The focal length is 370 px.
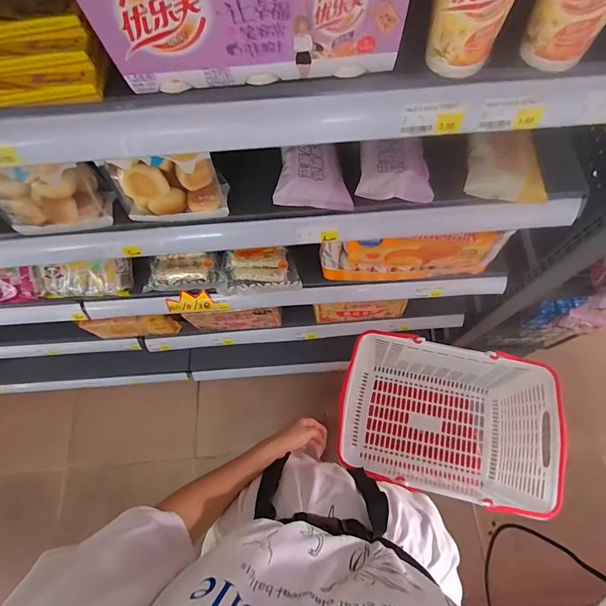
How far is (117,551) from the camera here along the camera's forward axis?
13.69 inches

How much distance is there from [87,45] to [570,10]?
0.415 metres

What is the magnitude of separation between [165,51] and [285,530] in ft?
1.463

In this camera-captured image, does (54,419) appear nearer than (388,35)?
No

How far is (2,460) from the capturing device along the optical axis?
131.1cm

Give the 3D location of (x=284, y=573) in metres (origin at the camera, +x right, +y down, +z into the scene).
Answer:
(-0.015, 0.218, 0.300)

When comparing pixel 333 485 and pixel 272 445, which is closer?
pixel 333 485

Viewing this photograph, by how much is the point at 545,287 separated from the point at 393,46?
0.593 metres

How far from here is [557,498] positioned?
66.9cm

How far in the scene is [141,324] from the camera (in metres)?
0.922

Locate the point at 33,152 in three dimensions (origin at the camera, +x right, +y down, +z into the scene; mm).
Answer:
(-266, -149, 372)

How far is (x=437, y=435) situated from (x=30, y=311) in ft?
3.163

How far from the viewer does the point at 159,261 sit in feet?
2.483

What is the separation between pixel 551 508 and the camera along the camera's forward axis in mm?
669

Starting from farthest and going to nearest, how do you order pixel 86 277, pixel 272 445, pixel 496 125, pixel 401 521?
pixel 86 277, pixel 272 445, pixel 401 521, pixel 496 125

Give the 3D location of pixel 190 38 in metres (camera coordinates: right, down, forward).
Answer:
(-0.092, -0.218, 0.305)

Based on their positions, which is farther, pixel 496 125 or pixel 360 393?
pixel 360 393

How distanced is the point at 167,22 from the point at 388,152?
0.301m

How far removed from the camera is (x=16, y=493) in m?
1.325

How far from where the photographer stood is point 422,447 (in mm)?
916

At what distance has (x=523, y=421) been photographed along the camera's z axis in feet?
2.706

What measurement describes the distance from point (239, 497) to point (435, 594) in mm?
283

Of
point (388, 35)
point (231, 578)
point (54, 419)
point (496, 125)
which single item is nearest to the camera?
point (231, 578)
